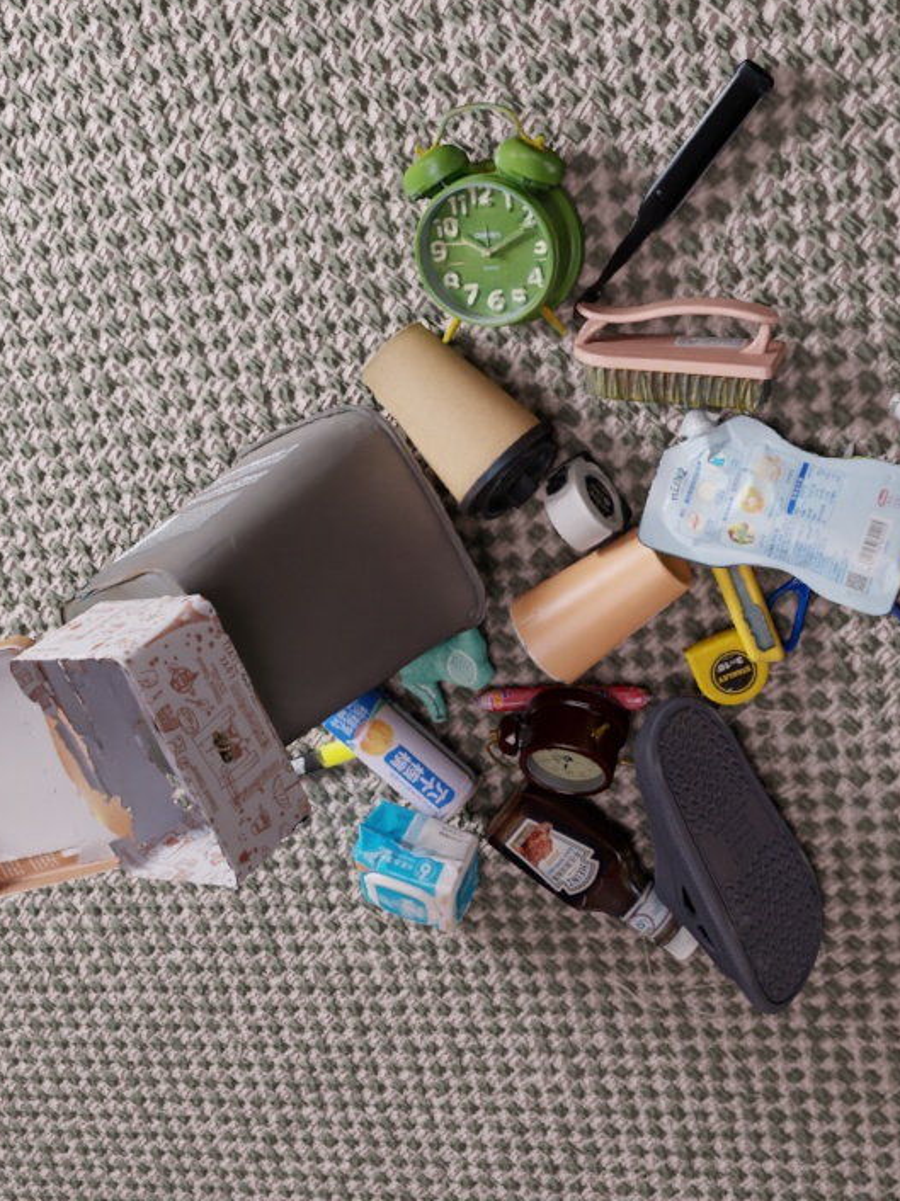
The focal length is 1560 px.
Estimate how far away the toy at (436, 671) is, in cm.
124.8
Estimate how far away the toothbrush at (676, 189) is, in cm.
105.9
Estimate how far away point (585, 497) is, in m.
1.123
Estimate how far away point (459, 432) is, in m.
1.085
